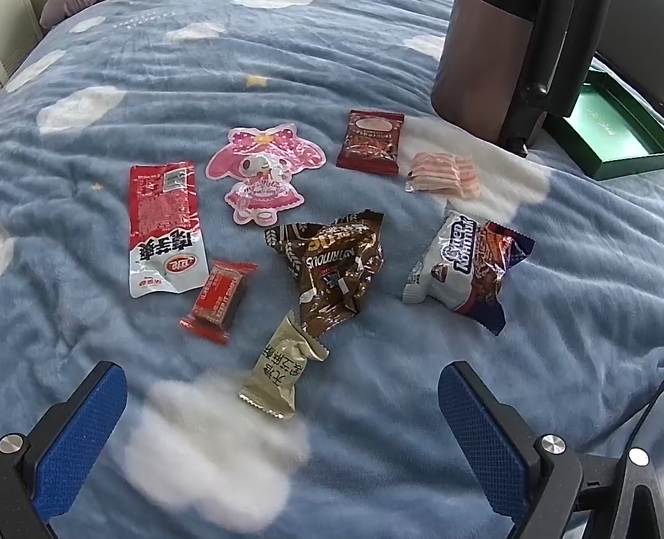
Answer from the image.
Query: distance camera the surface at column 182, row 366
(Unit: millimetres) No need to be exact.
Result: It's 224 millimeters away.
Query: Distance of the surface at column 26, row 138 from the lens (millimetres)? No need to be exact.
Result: The depth is 348 millimeters.
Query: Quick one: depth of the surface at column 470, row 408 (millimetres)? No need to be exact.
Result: Somewhere near 93 millimeters.
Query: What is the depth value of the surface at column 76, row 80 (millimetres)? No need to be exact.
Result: It's about 431 millimeters away.
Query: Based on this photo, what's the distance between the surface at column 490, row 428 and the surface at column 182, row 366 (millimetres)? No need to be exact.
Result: roughly 201 millimeters
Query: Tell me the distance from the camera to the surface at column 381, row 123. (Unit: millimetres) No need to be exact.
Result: It's roughly 341 millimeters from the lens.
